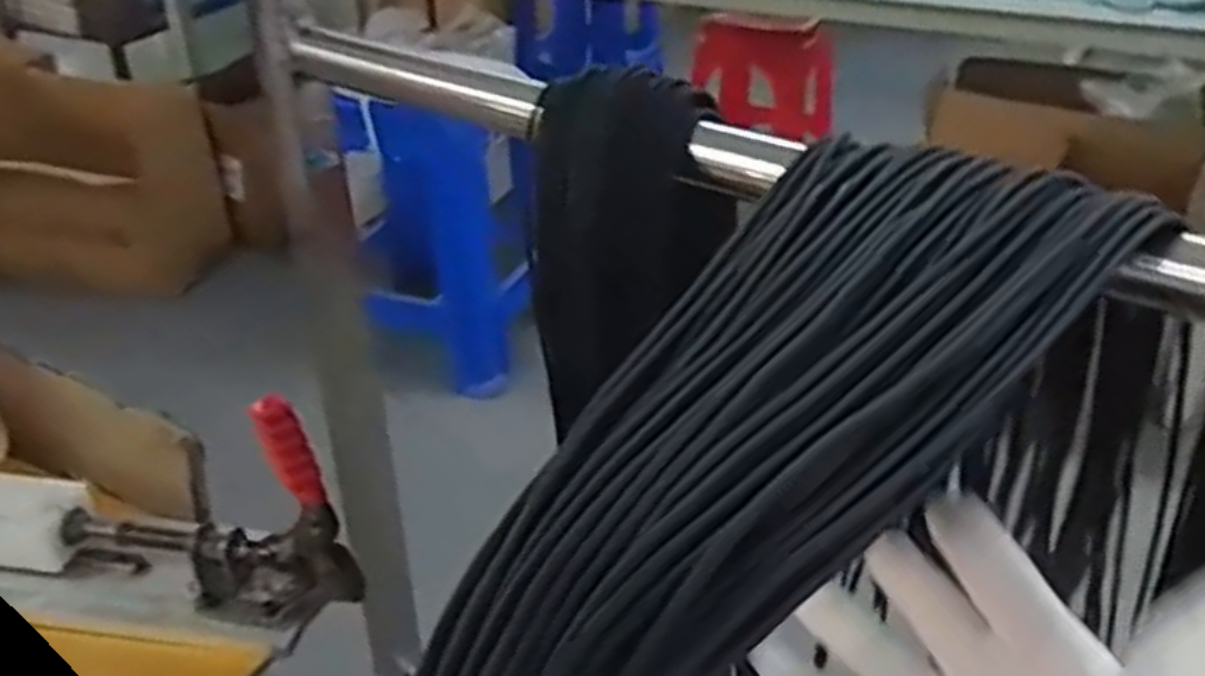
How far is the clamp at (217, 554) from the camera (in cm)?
55.1
